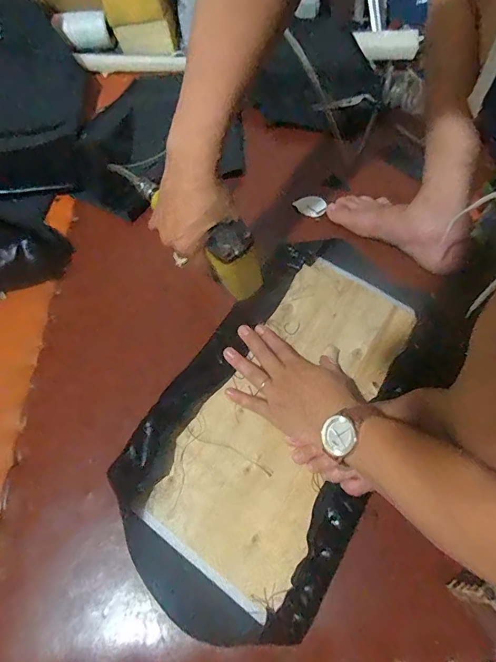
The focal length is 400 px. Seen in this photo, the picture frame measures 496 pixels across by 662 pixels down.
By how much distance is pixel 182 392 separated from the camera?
481 millimetres

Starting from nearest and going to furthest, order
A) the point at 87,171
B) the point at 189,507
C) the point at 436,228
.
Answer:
the point at 189,507 < the point at 436,228 < the point at 87,171

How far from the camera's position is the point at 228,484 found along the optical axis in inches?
17.76

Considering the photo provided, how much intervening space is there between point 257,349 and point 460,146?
397 mm

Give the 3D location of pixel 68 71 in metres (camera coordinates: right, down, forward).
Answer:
(-0.395, -0.569, 0.876)

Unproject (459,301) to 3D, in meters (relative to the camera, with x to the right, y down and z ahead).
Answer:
(0.292, -0.041, 0.549)

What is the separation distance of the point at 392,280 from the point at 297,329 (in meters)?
0.182

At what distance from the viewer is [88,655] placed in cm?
43.4

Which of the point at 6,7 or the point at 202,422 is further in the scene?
the point at 6,7

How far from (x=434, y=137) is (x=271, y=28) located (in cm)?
34.6

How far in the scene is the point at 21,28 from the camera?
2.642 feet

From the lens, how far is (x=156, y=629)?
1.451 ft

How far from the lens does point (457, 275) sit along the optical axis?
56.8cm

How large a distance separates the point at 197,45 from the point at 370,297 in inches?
14.79

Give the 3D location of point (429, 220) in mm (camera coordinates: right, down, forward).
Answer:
(268, -163, 588)

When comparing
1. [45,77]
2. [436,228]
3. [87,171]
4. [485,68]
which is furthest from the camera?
[45,77]

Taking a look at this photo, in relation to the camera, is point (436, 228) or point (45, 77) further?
point (45, 77)

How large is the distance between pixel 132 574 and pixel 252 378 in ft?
0.873

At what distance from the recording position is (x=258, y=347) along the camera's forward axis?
1.635 ft

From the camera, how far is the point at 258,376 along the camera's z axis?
0.478 metres

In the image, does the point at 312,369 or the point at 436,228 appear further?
the point at 436,228

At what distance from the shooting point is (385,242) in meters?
0.633

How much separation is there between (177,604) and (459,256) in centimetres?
56.1
